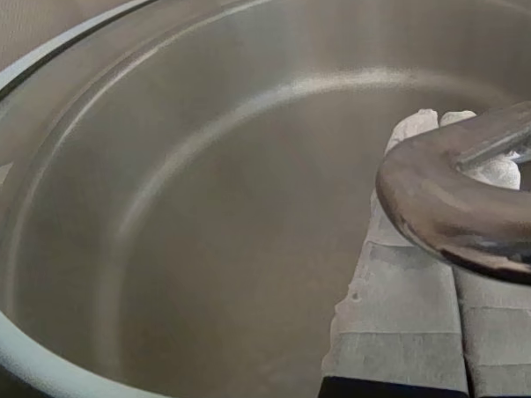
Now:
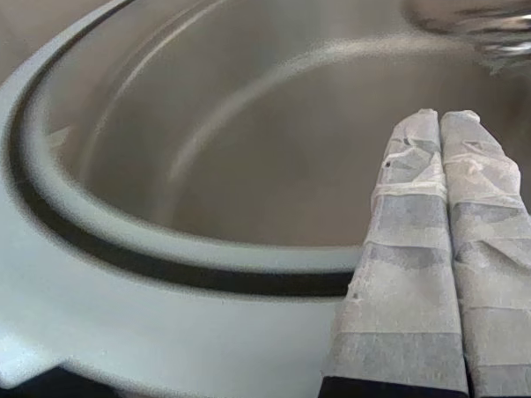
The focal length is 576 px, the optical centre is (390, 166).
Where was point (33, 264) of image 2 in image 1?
out of view
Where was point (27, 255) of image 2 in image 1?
out of view
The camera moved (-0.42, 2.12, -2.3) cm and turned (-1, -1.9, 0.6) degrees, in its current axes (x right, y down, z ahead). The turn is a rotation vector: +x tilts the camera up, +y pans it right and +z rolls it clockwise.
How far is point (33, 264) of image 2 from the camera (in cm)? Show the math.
In image 1: out of view, so can't triangulate
Estimated depth ≈ 14.5 cm
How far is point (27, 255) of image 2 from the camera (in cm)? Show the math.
In image 1: out of view, so can't triangulate
Estimated depth ≈ 14.8 cm
